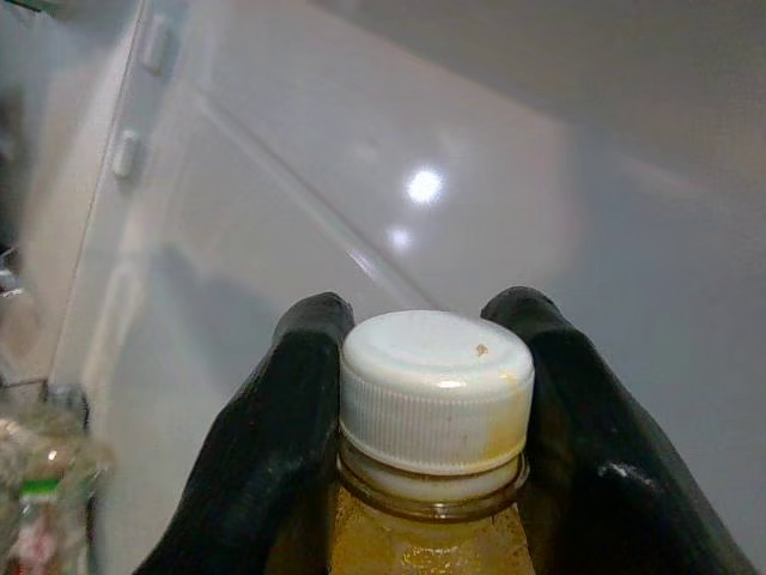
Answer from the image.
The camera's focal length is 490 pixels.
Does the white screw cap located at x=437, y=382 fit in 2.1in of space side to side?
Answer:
Yes
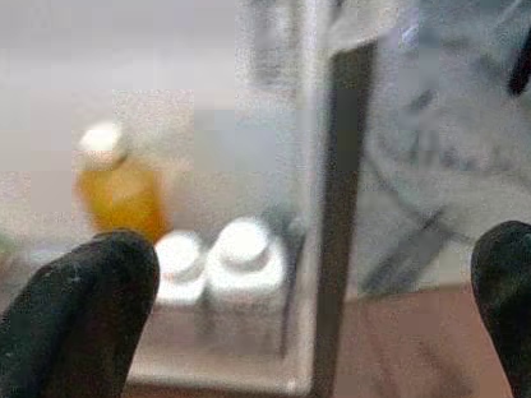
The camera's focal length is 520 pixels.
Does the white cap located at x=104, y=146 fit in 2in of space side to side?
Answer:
Yes
